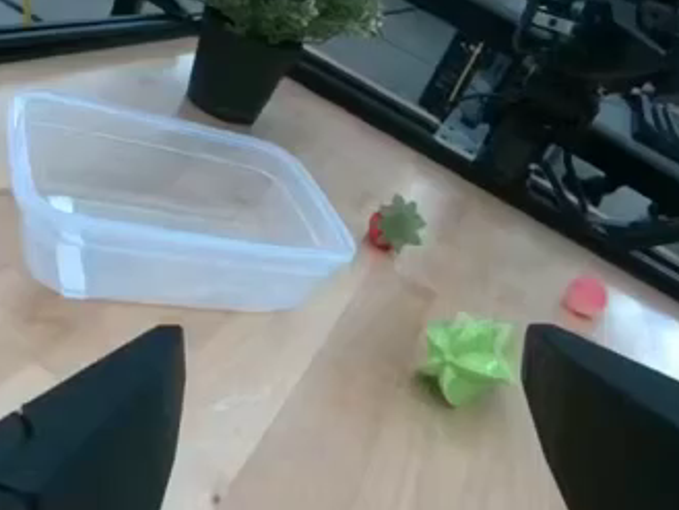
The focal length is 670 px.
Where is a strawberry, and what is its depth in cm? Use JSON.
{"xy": [399, 224], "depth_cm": 47.9}
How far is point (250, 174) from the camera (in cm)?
42.1
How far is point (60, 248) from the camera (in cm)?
28.7
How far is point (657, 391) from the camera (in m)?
0.079
